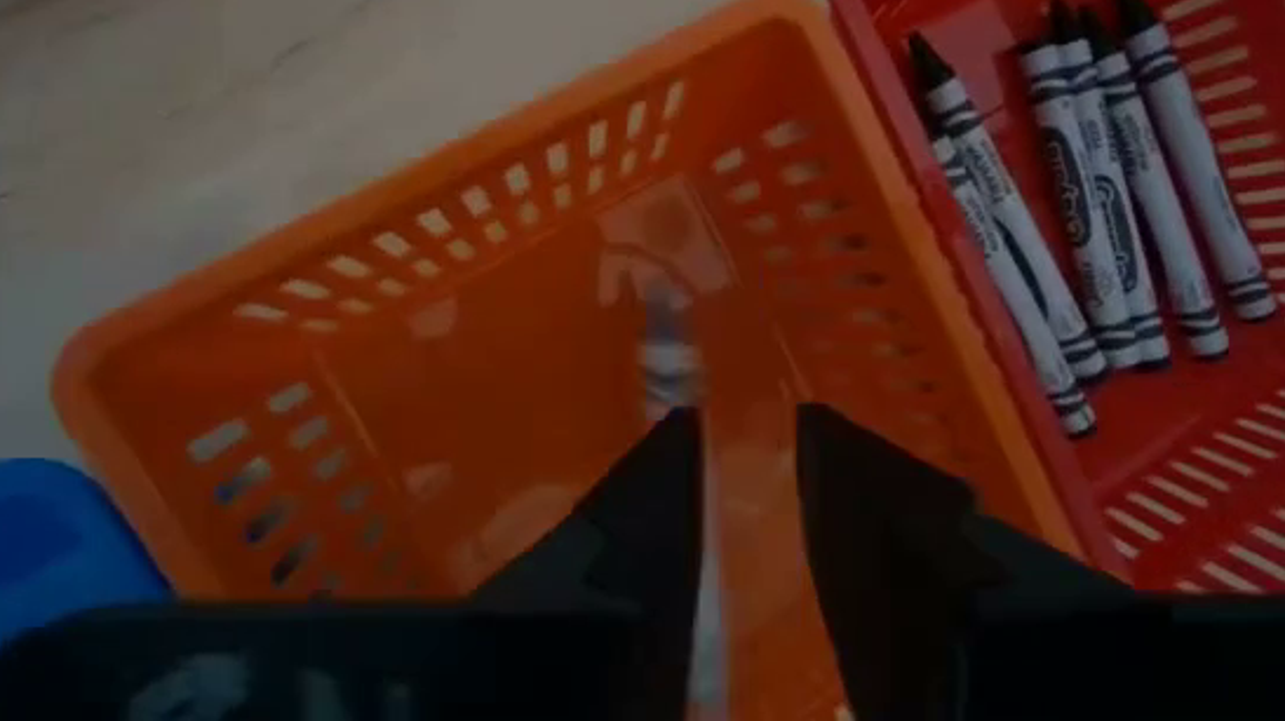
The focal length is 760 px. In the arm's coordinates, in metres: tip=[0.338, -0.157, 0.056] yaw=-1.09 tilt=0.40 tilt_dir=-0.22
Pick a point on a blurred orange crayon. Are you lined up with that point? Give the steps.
Blurred orange crayon: at (675, 346)
Going straight down, the gripper lands at: (664, 382)
Gap right in the image: about 0.002 m
Gap up in the image: about 0.008 m
Image right, in the arm's axes = (cos(yaw), sin(yaw)) = (cos(-1.09), sin(-1.09)) = (0.462, -0.887)
Image up, in the arm's axes = (-sin(yaw), cos(yaw)) = (0.887, 0.462)
Move = gap right * image right + gap up * image up = 0.002 * (0.462, -0.887) + 0.008 * (0.887, 0.462) = (0.008, 0.002) m
Goal = tip + move = (0.338, -0.157) + (0.008, 0.002) = (0.346, -0.155) m
Distance to move = sqrt(0.008^2 + 0.002^2) = 0.008 m
Lined up (within 0.02 m)? 0.008 < 0.02, so yes
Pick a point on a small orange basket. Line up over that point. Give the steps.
Small orange basket: at (402, 372)
Going straight down, the gripper lands at: (664, 382)
Gap right in the image: about -0.055 m
Gap up in the image: about 0.004 m
Image right, in the arm's axes = (cos(yaw), sin(yaw)) = (cos(-1.09), sin(-1.09)) = (0.462, -0.887)
Image up, in the arm's axes = (-sin(yaw), cos(yaw)) = (0.887, 0.462)
Move = gap right * image right + gap up * image up = -0.055 * (0.462, -0.887) + 0.004 * (0.887, 0.462) = (-0.022, 0.051) m
Goal = tip + move = (0.338, -0.157) + (-0.022, 0.051) = (0.316, -0.106) m
Distance to move = sqrt((-0.022)^2 + 0.051^2) = 0.056 m
Lined up already (within 0.02 m)? 0.056 >= 0.02, so no
